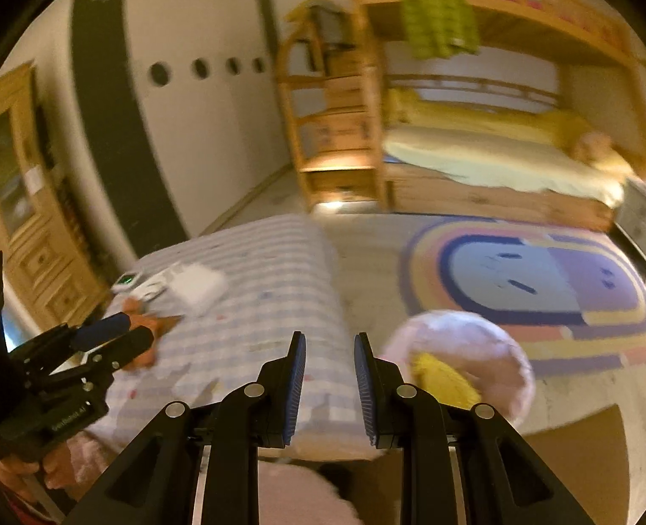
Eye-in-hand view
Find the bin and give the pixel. (460, 362)
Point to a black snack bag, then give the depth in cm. The camera can't see the black snack bag from here.
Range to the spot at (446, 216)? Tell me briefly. 125.6 cm or so.
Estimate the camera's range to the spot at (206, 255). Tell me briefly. 49.1 cm.
